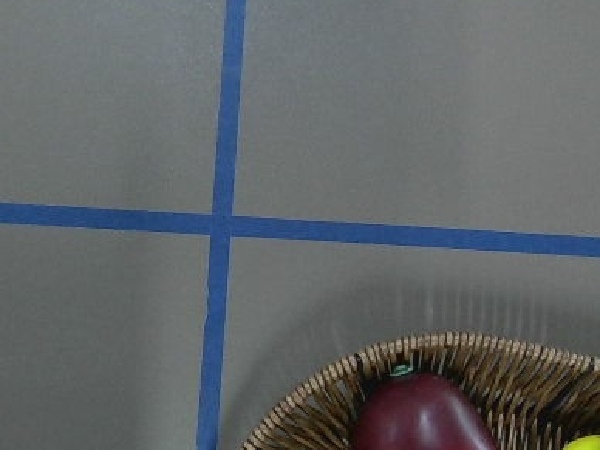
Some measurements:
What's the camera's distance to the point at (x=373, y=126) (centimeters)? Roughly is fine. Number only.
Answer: 36
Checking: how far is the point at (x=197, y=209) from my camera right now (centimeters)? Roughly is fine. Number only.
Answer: 35
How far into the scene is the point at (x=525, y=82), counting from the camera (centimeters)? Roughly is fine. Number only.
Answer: 37
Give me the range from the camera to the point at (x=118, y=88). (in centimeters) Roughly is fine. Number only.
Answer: 35
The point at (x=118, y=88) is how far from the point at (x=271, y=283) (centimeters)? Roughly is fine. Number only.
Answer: 12
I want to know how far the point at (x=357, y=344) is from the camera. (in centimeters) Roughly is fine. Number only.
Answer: 35
